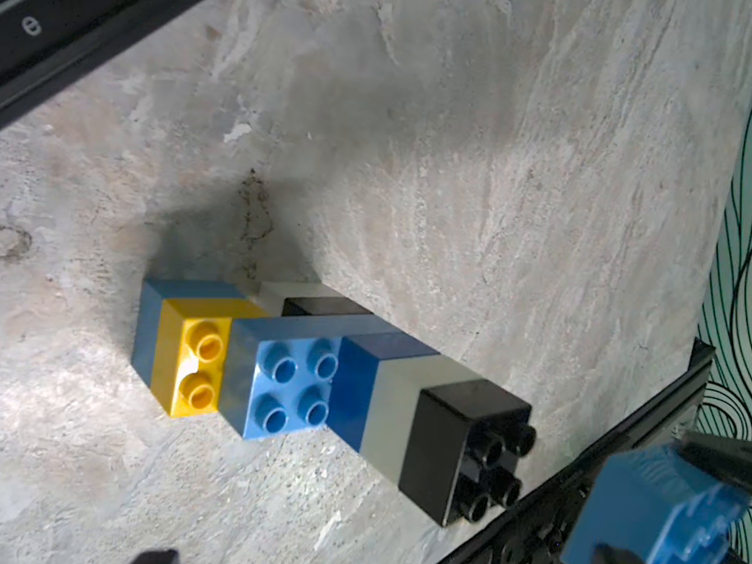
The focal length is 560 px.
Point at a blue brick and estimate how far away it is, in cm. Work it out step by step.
Pixel: (658, 510)
Endpoints: (589, 496), (722, 558)
Size in the image = √((722 - 589)² + (558 - 496)²) = 147 px
Real size ≈ 4.2 cm
Depth = focal length × real size / size in the image = 560 × 4.2 / 147 = 16.0 cm
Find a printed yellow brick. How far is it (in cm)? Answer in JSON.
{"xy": [196, 321], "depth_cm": 17.7}
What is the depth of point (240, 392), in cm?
17.6
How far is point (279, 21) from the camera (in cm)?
20.6
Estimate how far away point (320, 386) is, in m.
0.187
